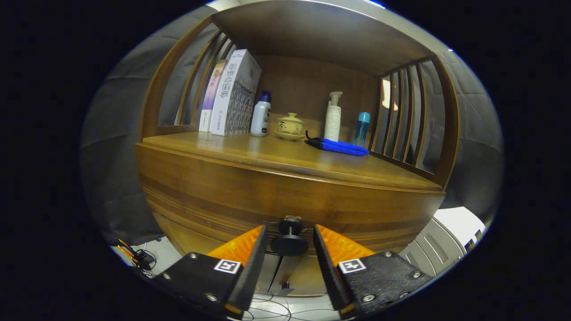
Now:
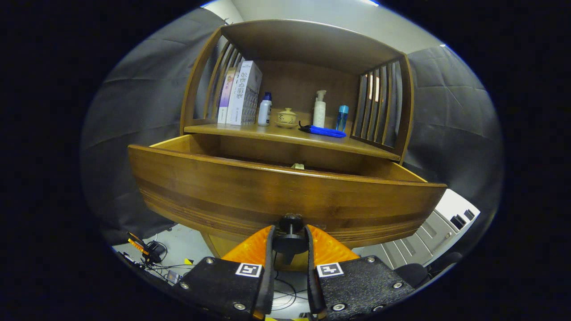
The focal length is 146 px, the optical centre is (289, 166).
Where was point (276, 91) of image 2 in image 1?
[278, 92]
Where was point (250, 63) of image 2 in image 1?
[243, 52]
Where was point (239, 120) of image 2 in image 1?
[222, 128]
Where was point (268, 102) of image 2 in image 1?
[266, 105]
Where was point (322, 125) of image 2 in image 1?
[336, 137]
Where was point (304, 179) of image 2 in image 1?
moved
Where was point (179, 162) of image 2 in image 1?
moved
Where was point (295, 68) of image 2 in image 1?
[303, 65]
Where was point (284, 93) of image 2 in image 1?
[288, 95]
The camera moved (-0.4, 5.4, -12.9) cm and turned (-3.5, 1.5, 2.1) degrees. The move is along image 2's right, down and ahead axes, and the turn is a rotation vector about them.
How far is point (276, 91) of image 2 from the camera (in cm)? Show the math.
Same point in image 1: (278, 92)
Lens distortion: too large to triangulate
Estimated depth ≈ 54.1 cm
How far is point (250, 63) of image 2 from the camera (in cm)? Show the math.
Same point in image 1: (243, 52)
Lens distortion: too large to triangulate
Estimated depth ≈ 32.6 cm
